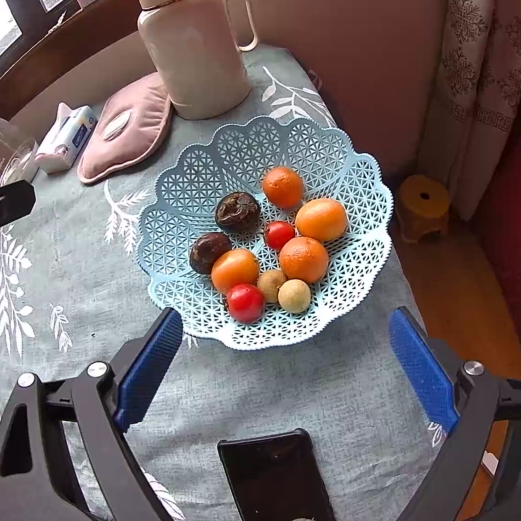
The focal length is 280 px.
**Question:** The small red tomato-like fruit at <246, 301> doesn't move. Which direction in the frame, up or down, does the pale blue lattice plastic basket at <238, 156> have to travel to reach it?
**Answer:** down

**Question:** Robot gripper fingers open to 0.055 metres: is the small red tomato-like fruit at <246, 301> narrow enough to fit between them? Yes or no?
**Answer:** yes

